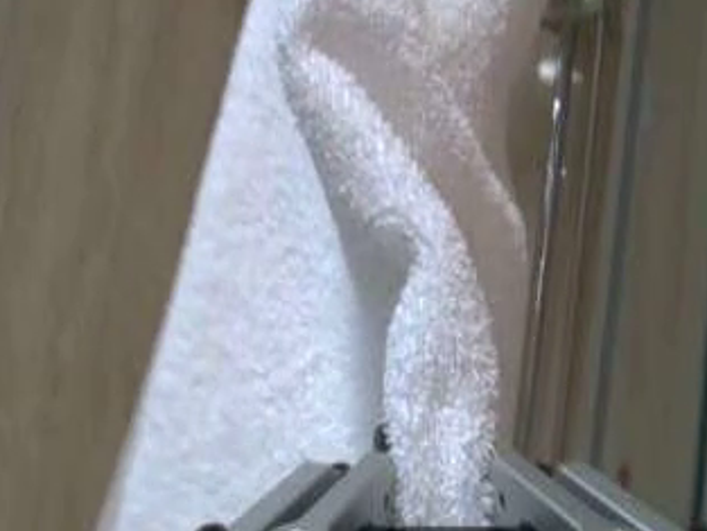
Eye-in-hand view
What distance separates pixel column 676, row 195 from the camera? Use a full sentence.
Looking through the camera, pixel column 676, row 195 is about 93.3 centimeters away.

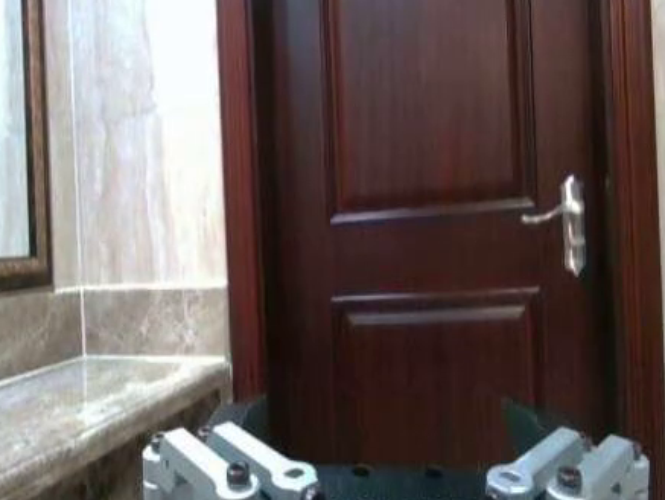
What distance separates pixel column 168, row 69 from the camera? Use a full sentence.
Looking through the camera, pixel column 168, row 69 is about 111.7 centimeters away.

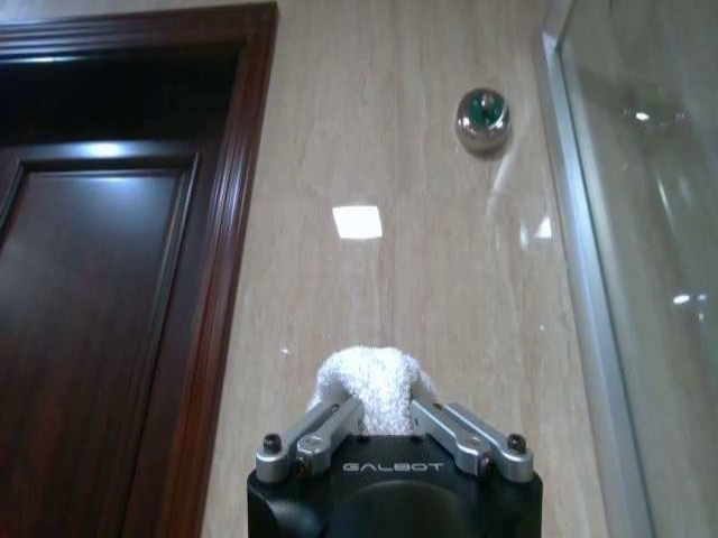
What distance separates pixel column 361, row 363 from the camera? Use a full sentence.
Looking through the camera, pixel column 361, row 363 is about 18.5 centimeters away.

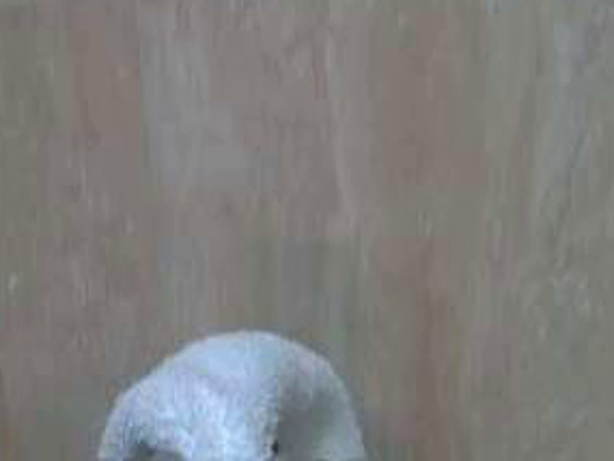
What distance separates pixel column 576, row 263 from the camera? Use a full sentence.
Looking through the camera, pixel column 576, row 263 is about 32.0 centimeters away.

